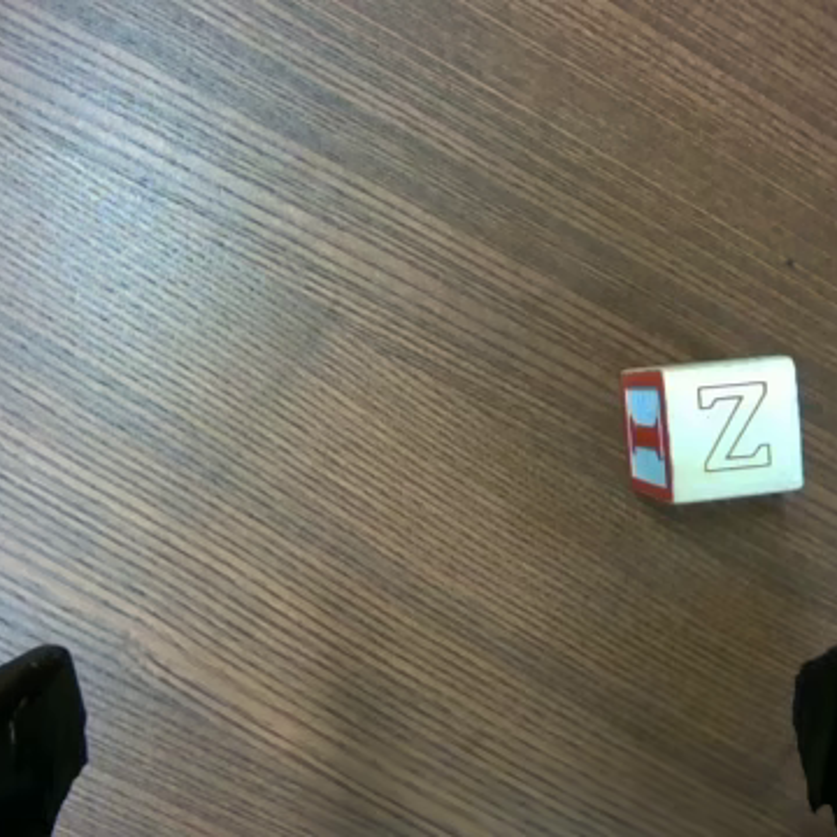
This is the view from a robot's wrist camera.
Which direction, left or right, aligns the end effector with the pale cube @ [712, 410]?
[a] right
[b] left
a
How far is the pale cube @ [712, 410] beyond where the jaws currently end, along the gripper axis?
[a] 4 centimetres
[b] 11 centimetres
[c] 5 centimetres
[d] 8 centimetres
d
